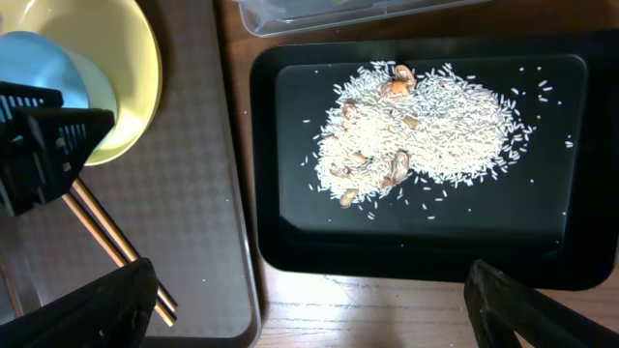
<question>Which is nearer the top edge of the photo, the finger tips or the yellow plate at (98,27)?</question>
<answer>The yellow plate at (98,27).</answer>
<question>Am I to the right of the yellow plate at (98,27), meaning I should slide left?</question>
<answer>Yes</answer>
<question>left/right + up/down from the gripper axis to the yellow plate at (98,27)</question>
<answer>Left by 201 mm / up by 74 mm.</answer>
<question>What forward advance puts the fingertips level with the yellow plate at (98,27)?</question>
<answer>About 254 mm.</answer>
